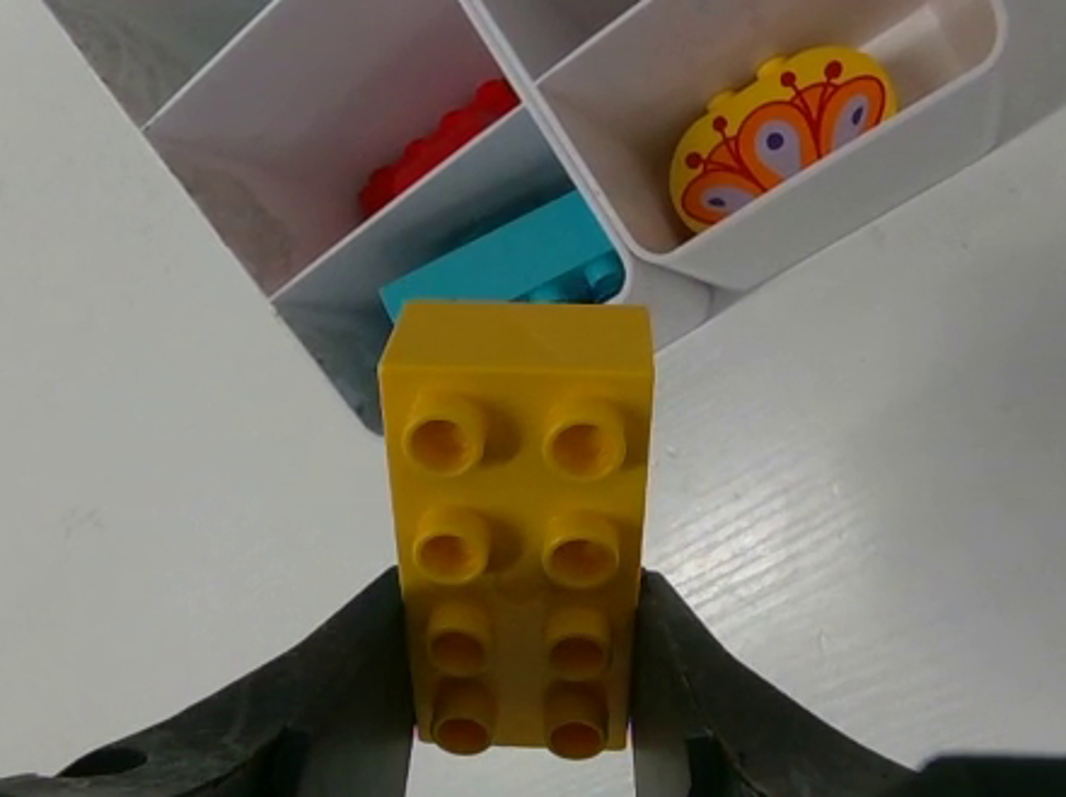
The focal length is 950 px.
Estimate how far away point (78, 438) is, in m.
0.437
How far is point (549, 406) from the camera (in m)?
0.110
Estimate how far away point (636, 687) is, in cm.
12.9
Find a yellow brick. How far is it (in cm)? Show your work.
Location: (516, 404)
Endpoints: (396, 527), (640, 532)
Size in the image = sqrt((640 - 396)^2 + (532 - 527)^2) = 244 px
Real size ≈ 3.1 cm
Depth = focal length * real size / size in the image = 950 * 3.1 / 244 = 12.1 cm
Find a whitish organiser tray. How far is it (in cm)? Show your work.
Location: (284, 42)
Endpoints: (165, 161), (970, 161)
Size in the image = 970 - 165 = 805 px
Real size ≈ 21.9 cm
Depth = focal length * real size / size in the image = 950 * 21.9 / 805 = 25.8 cm
